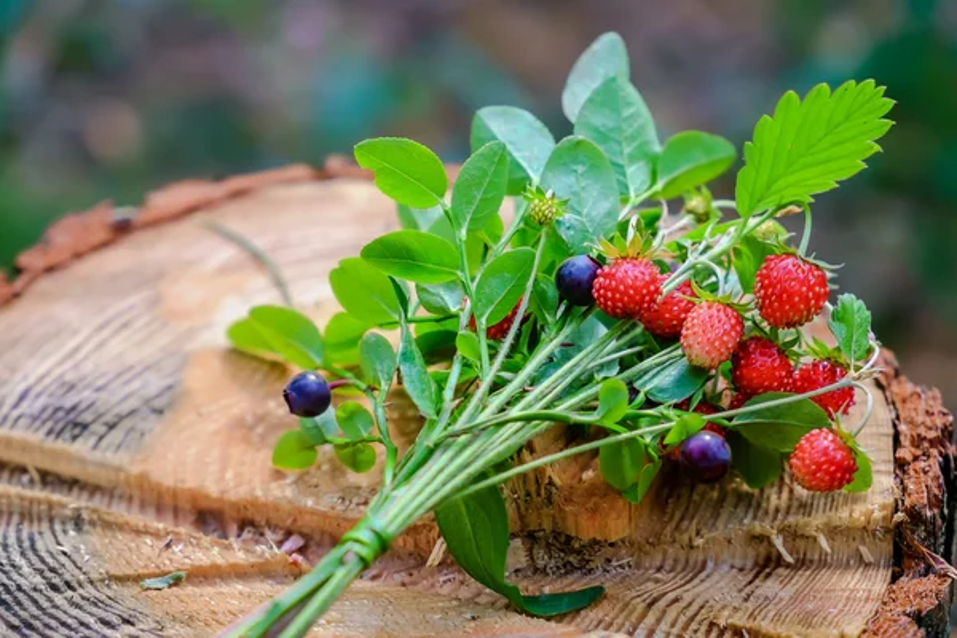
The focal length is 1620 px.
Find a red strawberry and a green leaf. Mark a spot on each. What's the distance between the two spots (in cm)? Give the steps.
Red strawberry: pixel (790, 291), depth ≈ 29.0 cm
Green leaf: pixel (811, 145), depth ≈ 29.6 cm
Difference in the image plane ≈ 2.7 cm
Depth difference = 29.6 - 29.0 = 0.6 cm
Distance = sqrt(difference in the image plane^2 + depth difference^2) = sqrt(2.7^2 + 0.6^2) = 2.8 cm
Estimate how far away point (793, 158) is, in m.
0.296
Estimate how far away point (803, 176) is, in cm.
29.6
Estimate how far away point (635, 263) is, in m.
0.297
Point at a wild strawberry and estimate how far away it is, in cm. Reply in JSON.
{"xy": [627, 287], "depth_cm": 29.4}
